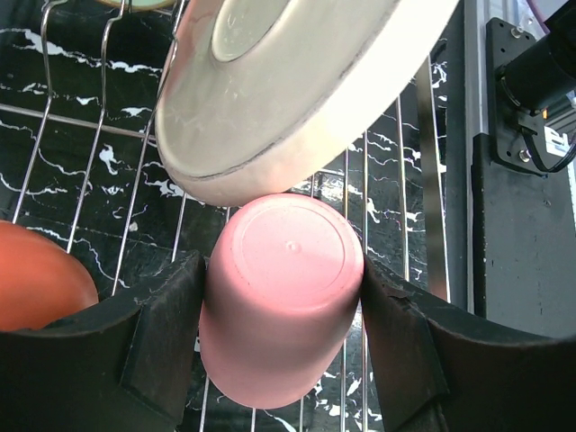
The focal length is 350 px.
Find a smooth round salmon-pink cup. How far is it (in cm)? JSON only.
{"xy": [286, 265], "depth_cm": 11.7}
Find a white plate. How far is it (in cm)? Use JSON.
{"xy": [276, 83], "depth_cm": 14.1}
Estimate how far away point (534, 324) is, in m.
0.319
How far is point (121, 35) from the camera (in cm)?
28.0
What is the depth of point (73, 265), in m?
0.177
